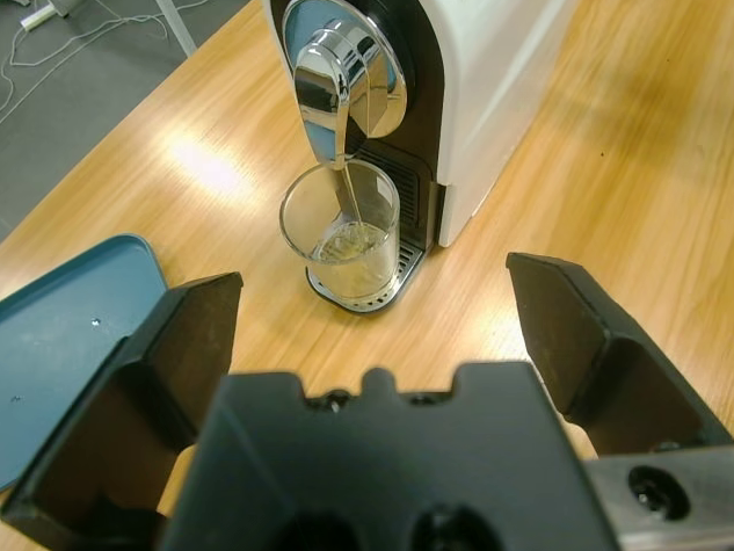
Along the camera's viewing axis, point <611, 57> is 0.377 meters out.
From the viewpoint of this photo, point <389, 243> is 0.218 meters away.
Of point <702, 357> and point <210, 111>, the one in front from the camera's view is point <702, 357>.
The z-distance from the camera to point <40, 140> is 1.615 meters.
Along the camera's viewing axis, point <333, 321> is 0.292 meters out.
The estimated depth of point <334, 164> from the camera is 0.178 meters.
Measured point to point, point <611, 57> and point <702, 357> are 0.328 meters apart.
